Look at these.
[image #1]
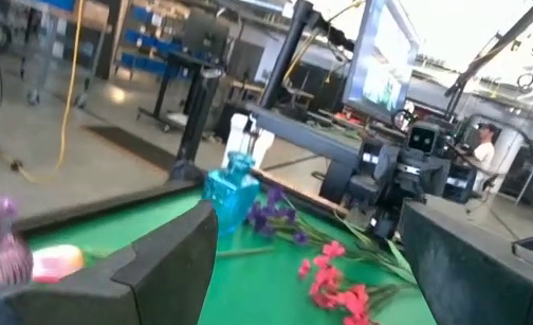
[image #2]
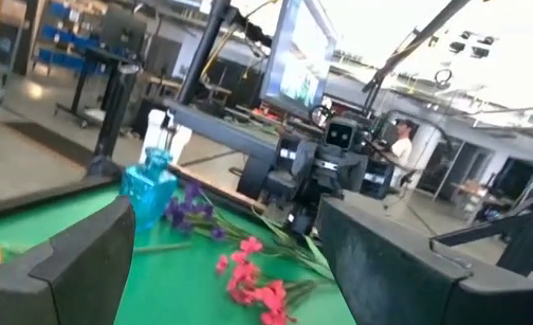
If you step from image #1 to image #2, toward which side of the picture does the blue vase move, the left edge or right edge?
left edge
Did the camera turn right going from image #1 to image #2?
yes
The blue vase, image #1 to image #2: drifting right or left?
left
